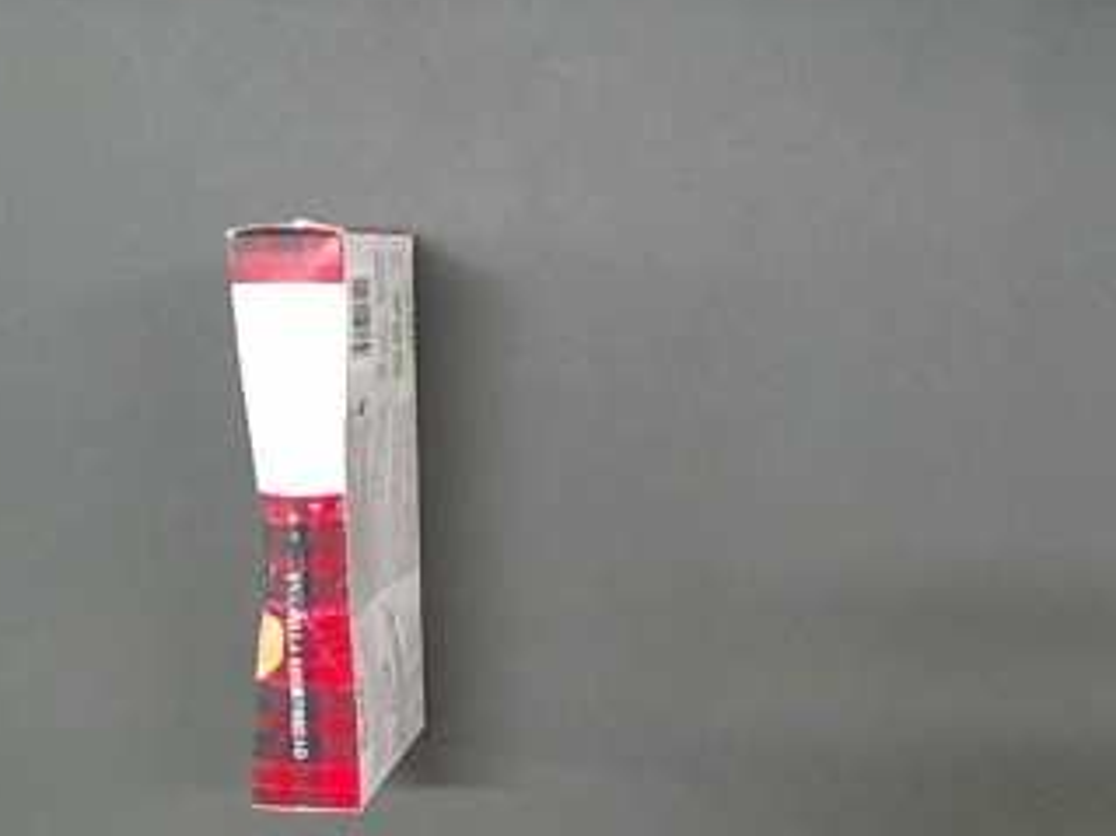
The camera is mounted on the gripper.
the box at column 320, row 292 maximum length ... 20 centimetres
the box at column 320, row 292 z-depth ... 44 centimetres
